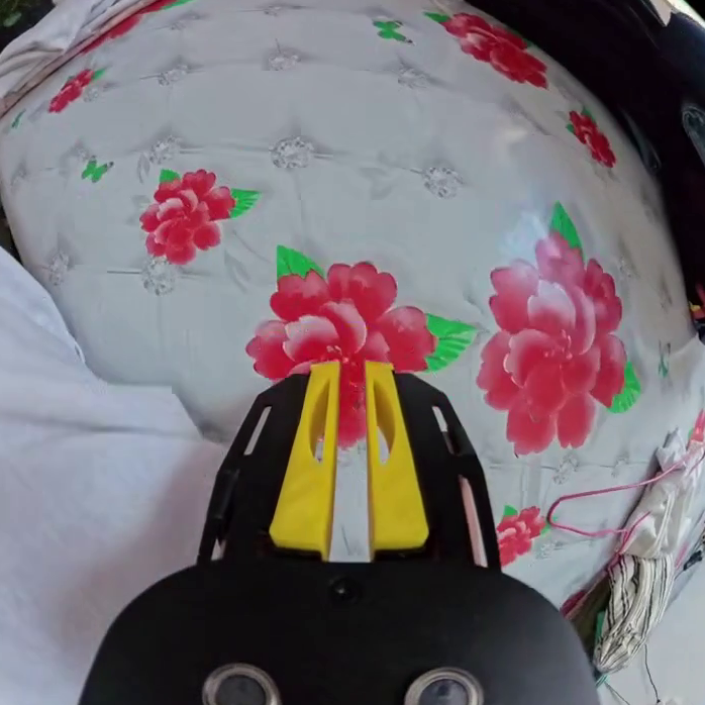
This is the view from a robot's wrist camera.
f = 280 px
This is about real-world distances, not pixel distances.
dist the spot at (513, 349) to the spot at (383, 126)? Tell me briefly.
I'd say 26.3 cm.
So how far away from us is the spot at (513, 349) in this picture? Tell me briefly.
It's about 26.9 cm away.
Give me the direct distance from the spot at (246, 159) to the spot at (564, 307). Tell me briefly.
They're about 36.7 cm apart.
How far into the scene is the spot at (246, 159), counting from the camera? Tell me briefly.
23.0 cm.
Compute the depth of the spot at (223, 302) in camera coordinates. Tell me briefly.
About 24.1 cm.
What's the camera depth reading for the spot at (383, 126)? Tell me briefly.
The spot at (383, 126) sits about 23.9 cm away.
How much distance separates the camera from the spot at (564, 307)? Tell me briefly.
Looks like 27.0 cm.
